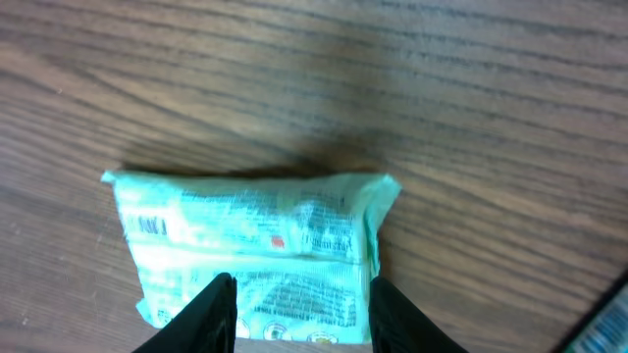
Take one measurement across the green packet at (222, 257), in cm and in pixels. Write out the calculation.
Physical span ≈ 10.9 cm
Edge pixels: (133, 256), (378, 259)
Span in the image = √((378 − 133)² + (259 − 256)²) = 245 px
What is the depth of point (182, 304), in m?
0.145
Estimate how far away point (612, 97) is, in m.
0.119
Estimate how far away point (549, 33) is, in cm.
11.5
